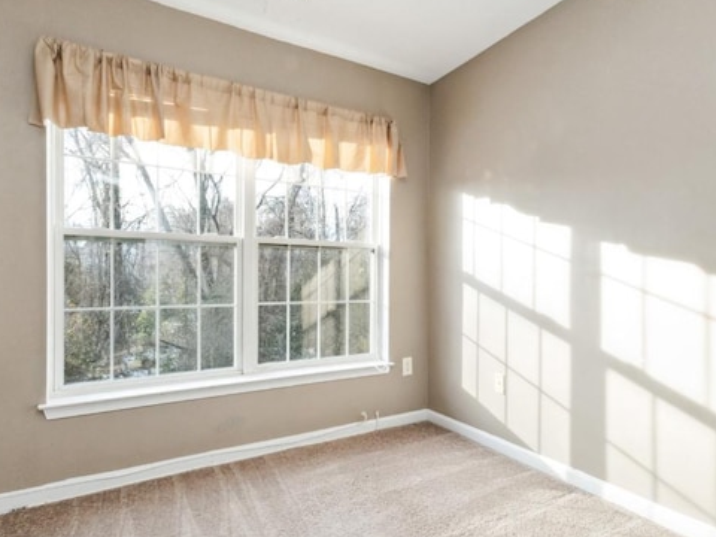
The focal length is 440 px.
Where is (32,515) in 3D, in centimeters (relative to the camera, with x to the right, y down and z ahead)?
(-151, 115, 204)

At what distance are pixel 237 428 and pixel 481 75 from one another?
2.78 m

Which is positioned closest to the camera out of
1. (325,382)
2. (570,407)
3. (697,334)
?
(697,334)

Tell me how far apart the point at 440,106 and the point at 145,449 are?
2.98m

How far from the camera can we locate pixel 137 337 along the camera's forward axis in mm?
2439

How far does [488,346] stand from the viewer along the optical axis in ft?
9.42

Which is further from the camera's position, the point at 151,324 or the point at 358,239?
the point at 358,239

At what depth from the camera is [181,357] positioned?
2560mm

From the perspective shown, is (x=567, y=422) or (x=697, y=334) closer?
(x=697, y=334)

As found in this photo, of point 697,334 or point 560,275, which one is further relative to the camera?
point 560,275

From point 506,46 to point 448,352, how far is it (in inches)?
82.4

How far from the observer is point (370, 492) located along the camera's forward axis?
2271 mm

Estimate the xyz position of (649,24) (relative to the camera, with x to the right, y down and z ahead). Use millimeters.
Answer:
(1381, -1153, 2072)

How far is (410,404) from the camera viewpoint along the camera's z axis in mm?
3332

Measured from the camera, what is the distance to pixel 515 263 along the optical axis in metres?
2.69

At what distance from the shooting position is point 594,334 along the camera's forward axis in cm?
227

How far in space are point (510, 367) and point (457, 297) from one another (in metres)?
0.63

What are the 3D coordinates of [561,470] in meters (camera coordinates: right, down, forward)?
(1.13, 1.12, 2.42)

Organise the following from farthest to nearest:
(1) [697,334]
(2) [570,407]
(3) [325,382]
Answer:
(3) [325,382] > (2) [570,407] > (1) [697,334]

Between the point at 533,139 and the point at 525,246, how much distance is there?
64cm

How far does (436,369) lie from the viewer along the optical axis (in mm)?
3327

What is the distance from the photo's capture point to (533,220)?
259 centimetres

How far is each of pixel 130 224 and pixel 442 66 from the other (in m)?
2.34
